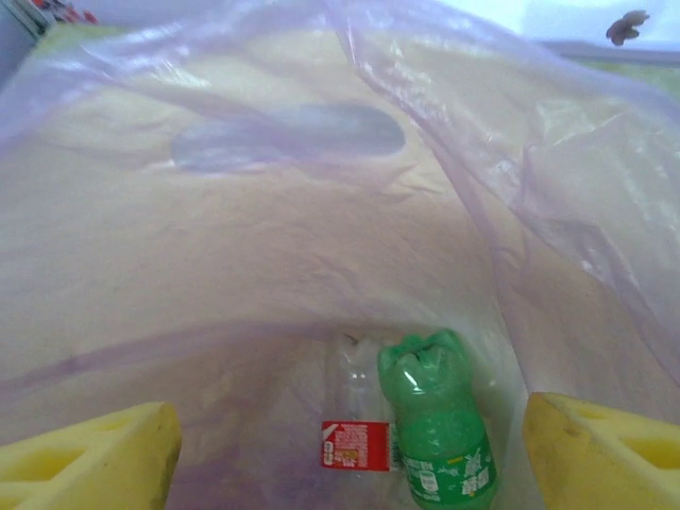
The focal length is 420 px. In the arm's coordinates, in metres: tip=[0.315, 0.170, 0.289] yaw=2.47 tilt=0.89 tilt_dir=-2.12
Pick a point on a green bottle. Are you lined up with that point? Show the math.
Green bottle: pixel (426, 374)
Where the gripper would land if lowered vertically: (400, 441)
Error right in the picture: about 0.020 m
Error up in the picture: about 0.040 m
Picture right, in the arm's axes = (cos(yaw), sin(yaw)) = (cos(2.47), sin(2.47)) = (-0.783, 0.622)
Picture up, in the arm's axes = (-sin(yaw), cos(yaw)) = (-0.622, -0.783)
Move = error right * picture right + error up * picture up = 0.020 * (-0.783, 0.622) + 0.040 * (-0.622, -0.783) = (-0.041, -0.019) m
Target = tip + move = (0.315, 0.170) + (-0.041, -0.019) = (0.274, 0.151) m
Distance to move = sqrt((-0.041)^2 + (-0.019)^2) = 0.045 m
Lined up (within 0.02 m)? 0.045 >= 0.02, so no
